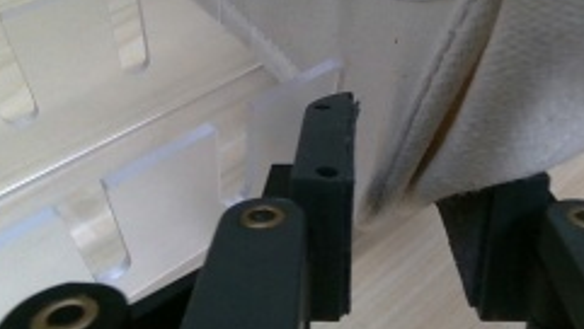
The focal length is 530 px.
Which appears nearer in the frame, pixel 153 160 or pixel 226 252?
pixel 226 252

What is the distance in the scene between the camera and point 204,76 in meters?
0.22

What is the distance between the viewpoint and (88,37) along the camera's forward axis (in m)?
0.17

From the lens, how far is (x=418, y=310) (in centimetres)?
17.5

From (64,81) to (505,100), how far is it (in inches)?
5.92

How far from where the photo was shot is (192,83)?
215 mm

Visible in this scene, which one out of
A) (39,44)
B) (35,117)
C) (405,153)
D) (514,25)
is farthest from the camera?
(35,117)

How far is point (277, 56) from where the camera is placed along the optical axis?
0.17 meters

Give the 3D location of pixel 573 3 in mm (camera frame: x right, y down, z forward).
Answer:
(33, -19, 57)

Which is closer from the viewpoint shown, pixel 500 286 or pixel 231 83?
pixel 500 286

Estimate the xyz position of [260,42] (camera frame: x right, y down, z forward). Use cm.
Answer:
(-1.0, -4.2, 18.0)

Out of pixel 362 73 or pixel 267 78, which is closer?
pixel 362 73

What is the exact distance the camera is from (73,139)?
0.20m

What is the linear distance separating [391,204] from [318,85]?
47 mm

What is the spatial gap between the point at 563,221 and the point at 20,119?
0.556ft

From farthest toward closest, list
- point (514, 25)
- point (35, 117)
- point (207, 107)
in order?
point (207, 107) > point (35, 117) > point (514, 25)

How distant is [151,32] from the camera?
0.612 feet

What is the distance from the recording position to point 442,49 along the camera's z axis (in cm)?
7.0

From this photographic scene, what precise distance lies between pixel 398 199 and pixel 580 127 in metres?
0.03

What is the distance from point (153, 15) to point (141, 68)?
2.3cm

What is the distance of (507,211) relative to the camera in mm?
81

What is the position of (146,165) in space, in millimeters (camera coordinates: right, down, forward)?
(-33, 0, 125)

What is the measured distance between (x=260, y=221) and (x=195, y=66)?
0.469 ft
